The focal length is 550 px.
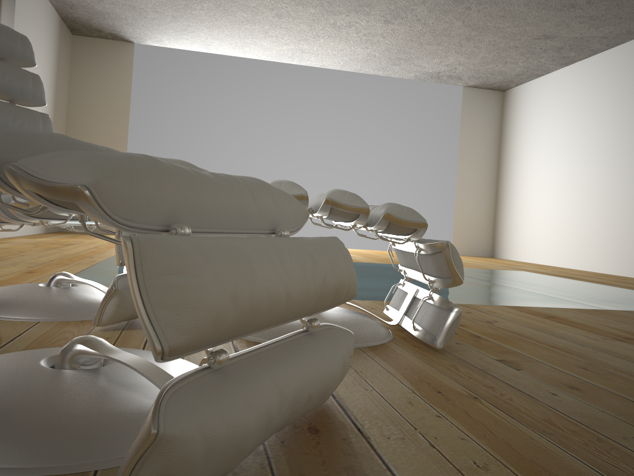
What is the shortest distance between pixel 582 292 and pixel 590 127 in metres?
3.45

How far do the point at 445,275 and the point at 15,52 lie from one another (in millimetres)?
1727

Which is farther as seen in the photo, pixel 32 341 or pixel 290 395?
pixel 32 341

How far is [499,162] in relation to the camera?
8.07 metres

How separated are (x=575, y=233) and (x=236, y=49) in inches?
184

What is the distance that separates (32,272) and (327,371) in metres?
2.20

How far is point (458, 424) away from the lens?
0.93m

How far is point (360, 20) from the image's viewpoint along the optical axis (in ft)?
18.7

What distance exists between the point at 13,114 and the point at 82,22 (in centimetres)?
515

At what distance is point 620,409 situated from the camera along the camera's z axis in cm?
108

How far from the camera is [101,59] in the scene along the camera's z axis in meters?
6.90

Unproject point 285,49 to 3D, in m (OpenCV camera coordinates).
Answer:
(-0.39, -2.14, 6.84)

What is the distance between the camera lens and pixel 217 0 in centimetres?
543

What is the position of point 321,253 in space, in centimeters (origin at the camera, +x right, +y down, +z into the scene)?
(1, 5, 85)

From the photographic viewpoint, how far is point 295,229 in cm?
101

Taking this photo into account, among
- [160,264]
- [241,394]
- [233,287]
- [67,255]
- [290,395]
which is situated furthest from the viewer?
[67,255]

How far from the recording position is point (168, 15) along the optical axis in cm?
592

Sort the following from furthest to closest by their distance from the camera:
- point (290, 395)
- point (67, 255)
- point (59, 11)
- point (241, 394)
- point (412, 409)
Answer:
1. point (59, 11)
2. point (67, 255)
3. point (412, 409)
4. point (290, 395)
5. point (241, 394)

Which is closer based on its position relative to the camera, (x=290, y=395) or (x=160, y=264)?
(x=160, y=264)

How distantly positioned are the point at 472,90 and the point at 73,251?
20.0 feet

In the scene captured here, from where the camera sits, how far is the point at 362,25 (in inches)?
229

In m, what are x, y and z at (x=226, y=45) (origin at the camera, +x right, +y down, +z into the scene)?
(-1.12, -2.19, 6.83)

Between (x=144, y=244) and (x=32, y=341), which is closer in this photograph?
(x=144, y=244)
